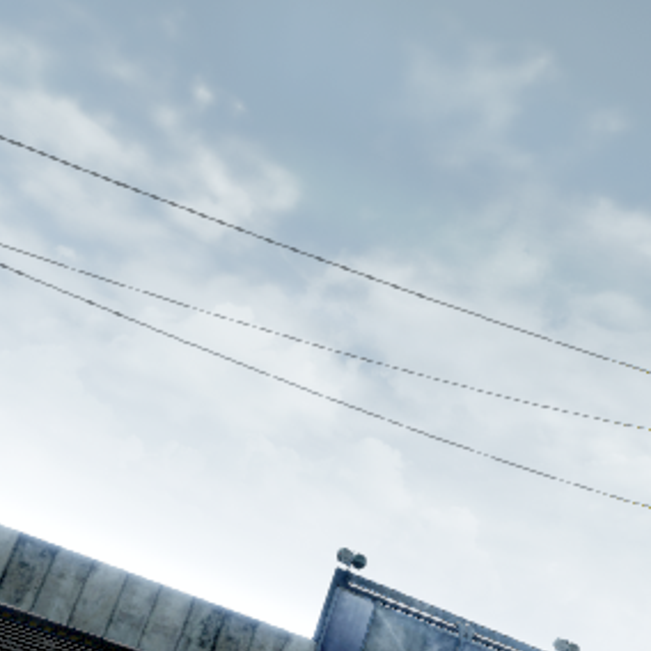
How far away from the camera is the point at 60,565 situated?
22579mm

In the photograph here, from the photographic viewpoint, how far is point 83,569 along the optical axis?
899 inches

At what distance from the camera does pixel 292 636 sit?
25.3 metres

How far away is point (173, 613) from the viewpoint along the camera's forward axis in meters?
23.7

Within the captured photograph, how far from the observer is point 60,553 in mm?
22645
